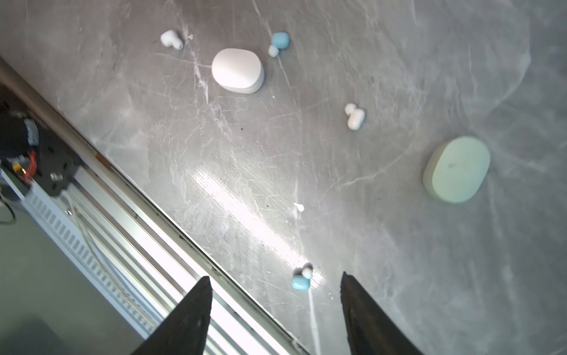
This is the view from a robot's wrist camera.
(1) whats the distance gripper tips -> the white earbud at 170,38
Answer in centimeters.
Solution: 29.5
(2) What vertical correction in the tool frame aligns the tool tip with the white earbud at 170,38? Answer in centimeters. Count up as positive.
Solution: 11.7
